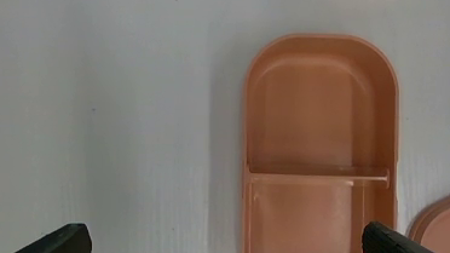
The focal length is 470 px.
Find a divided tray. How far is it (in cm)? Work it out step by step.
Pixel: (319, 179)
Opposite edges: (242, 180), (396, 180)
Apparent size = 396 − 242 = 154 px
Real size ≈ 10.2 cm
Depth = focal length × real size ÷ apparent size = 470 × 10.2 ÷ 154 = 31.1 cm
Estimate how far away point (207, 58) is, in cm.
34.5
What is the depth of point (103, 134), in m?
0.34
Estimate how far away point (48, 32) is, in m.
0.34
